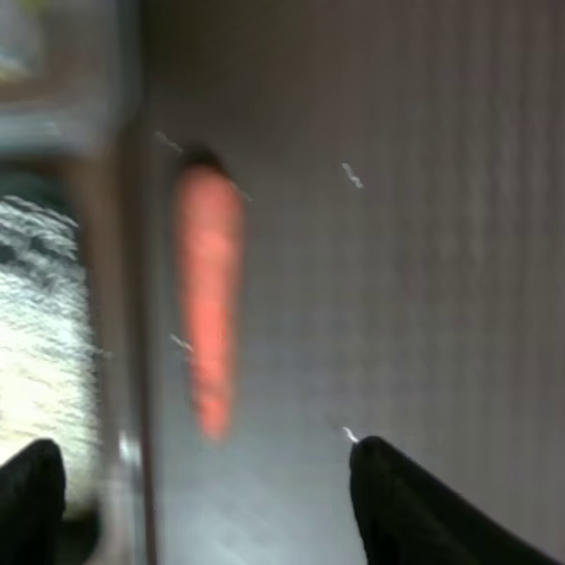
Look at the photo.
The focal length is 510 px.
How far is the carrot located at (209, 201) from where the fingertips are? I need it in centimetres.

16.2

